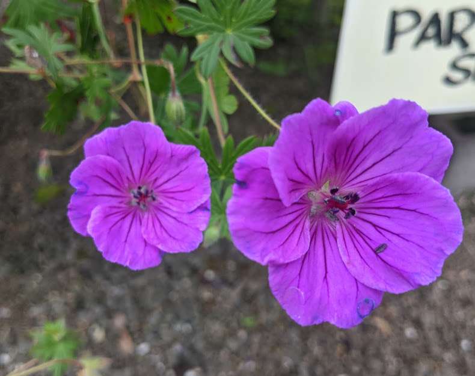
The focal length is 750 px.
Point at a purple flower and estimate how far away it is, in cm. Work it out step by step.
Position in the image: (346, 209)
Edge pixels: (261, 263), (447, 139)
Apparent size = √((447 - 261)² + (263 - 139)²) = 224 px
Real size ≈ 4.2 cm
Distance from the camera = focal length × real size / apparent size = 750 × 4.2 / 224 = 14.1 cm
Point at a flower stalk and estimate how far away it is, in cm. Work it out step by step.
Position in the image: (145, 70)
Edge pixels: (136, 14), (153, 123)
Apparent size = √((153 - 136)² + (123 - 14)²) = 110 px
Real size ≈ 2.7 cm
Distance from the camera = focal length × real size / apparent size = 750 × 2.7 / 110 = 18.4 cm
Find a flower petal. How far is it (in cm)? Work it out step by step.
Position in the image: (386, 145)
Edge pixels: (326, 154), (447, 138)
Apparent size = √((447 - 326)² + (154 - 138)²) = 122 px
Real size ≈ 2.2 cm
Distance from the camera = focal length × real size / apparent size = 750 × 2.2 / 122 = 13.5 cm
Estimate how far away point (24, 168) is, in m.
0.261
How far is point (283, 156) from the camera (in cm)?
13.1
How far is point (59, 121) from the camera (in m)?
0.184
